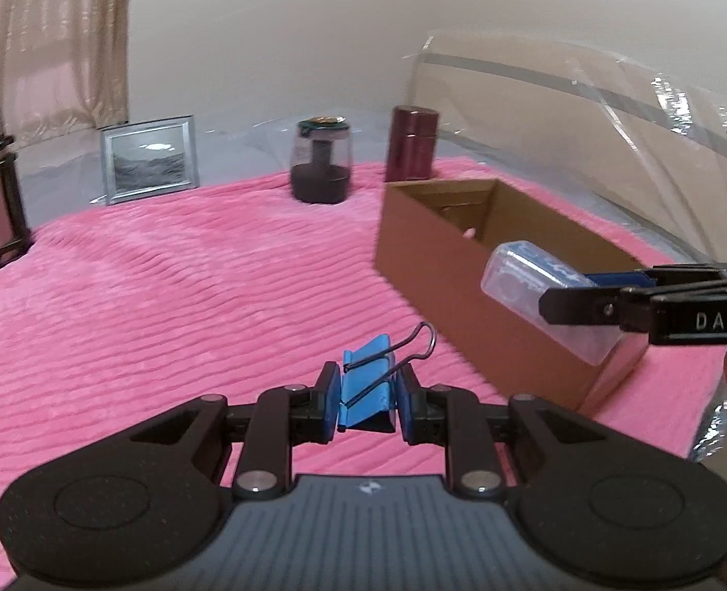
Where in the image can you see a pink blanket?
[175, 287]
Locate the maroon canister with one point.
[413, 144]
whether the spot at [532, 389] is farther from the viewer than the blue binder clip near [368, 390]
yes
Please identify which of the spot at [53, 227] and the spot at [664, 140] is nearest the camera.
the spot at [53, 227]
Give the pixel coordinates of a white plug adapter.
not in this picture
